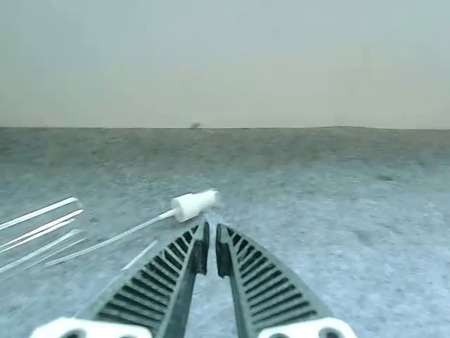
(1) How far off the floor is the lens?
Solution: 8.0 in.
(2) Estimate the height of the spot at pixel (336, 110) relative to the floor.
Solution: 1.0 in.
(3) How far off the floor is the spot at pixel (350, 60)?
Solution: 3.7 in.
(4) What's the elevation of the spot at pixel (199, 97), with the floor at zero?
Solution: 1.7 in.
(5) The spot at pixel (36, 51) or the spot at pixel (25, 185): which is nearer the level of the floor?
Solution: The spot at pixel (25, 185).
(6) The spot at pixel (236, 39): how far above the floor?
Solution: 4.6 in.
